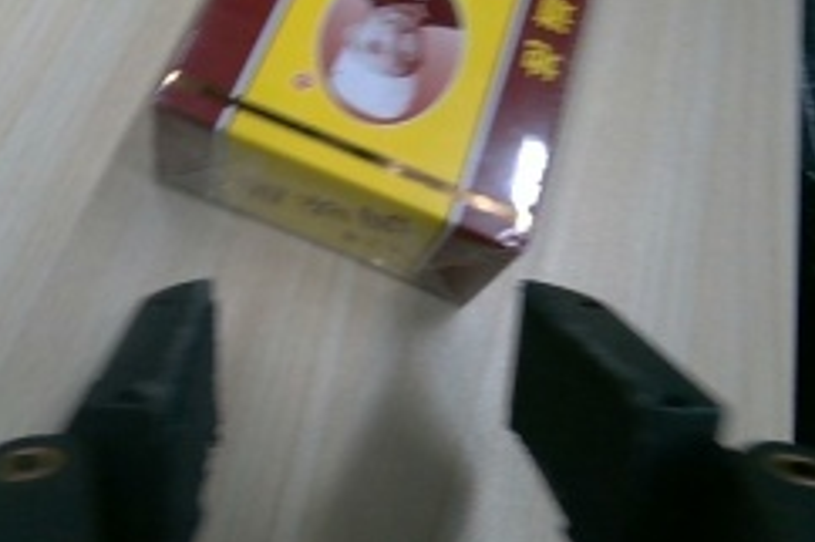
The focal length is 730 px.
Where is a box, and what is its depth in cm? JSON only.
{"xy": [358, 95], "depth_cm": 11.0}
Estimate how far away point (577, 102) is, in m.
0.152
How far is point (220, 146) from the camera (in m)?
0.110
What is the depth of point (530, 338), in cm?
9.2
